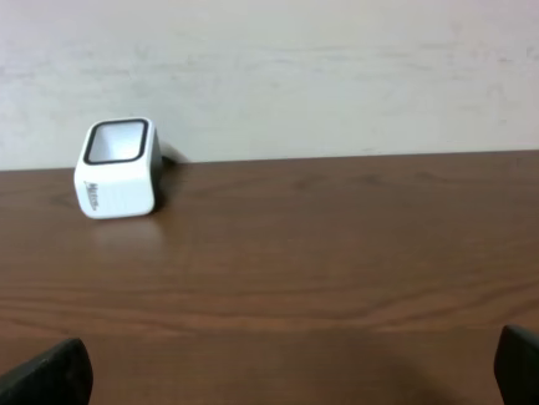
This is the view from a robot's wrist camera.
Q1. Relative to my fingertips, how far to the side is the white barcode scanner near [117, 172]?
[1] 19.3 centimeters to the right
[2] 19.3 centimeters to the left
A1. [2]

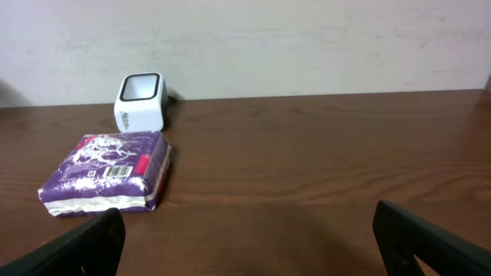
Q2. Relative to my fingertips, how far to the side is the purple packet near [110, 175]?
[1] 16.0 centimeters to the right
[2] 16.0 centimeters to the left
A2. [2]

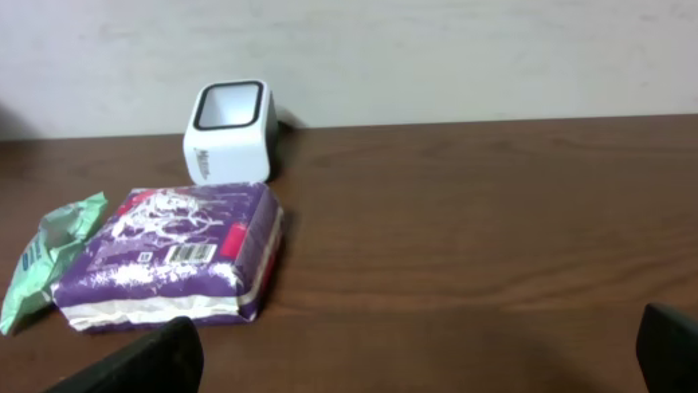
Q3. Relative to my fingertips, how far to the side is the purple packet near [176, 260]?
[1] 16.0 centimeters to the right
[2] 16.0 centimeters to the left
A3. [2]

